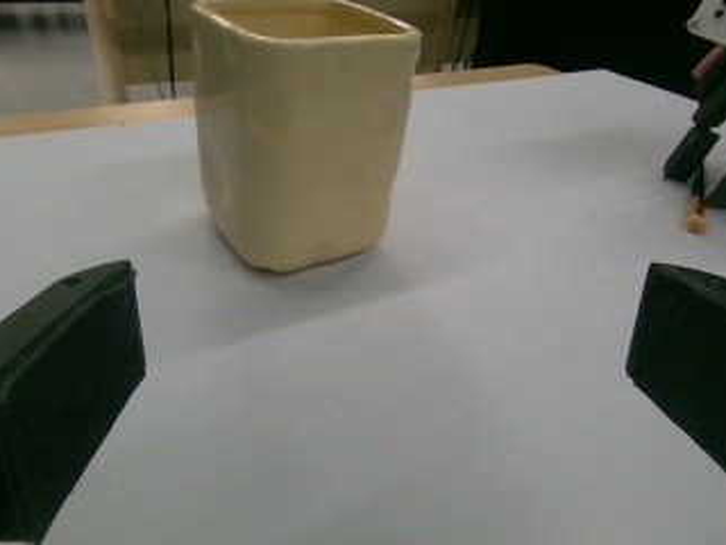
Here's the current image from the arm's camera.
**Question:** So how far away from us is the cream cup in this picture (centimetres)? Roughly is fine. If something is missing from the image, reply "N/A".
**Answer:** 19 cm

